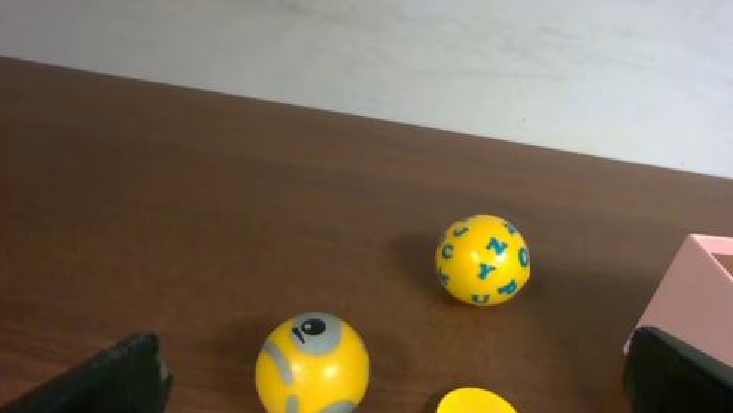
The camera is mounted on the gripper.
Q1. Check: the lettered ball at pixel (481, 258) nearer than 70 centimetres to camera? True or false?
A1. True.

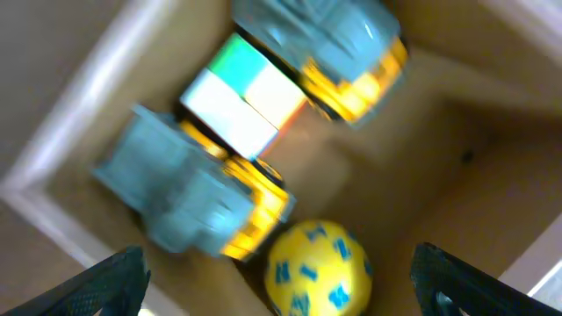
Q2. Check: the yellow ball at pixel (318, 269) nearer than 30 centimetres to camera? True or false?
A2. True.

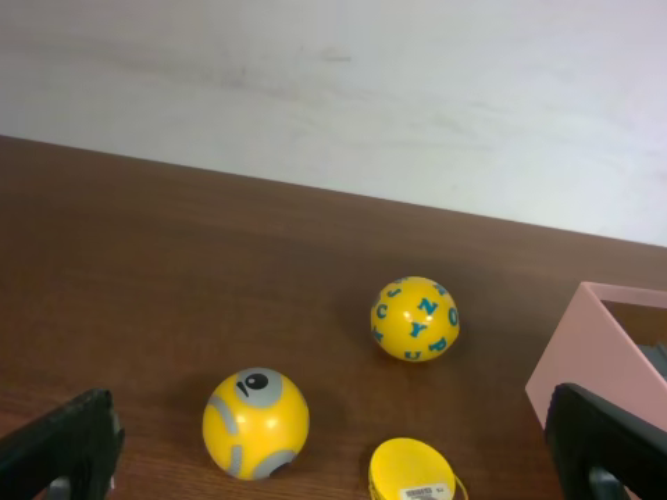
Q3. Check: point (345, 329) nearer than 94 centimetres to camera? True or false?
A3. True.

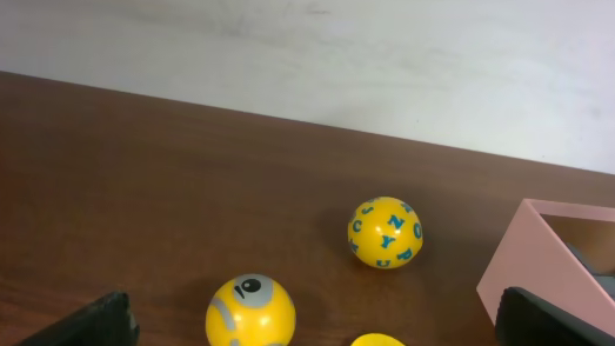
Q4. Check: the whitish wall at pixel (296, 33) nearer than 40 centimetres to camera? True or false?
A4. False.

